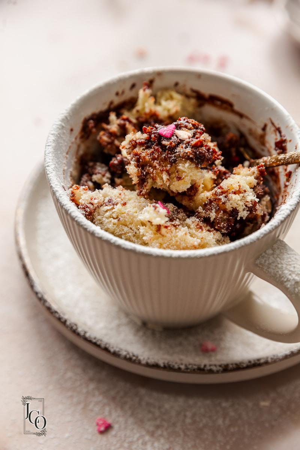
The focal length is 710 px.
What's the distance to the mug cake from the camera position?
Answer:
The mug cake sits about 25.3 cm away.
What's the grasp width for the mug cake?
Answer:
I'd estimate 7.2 cm.
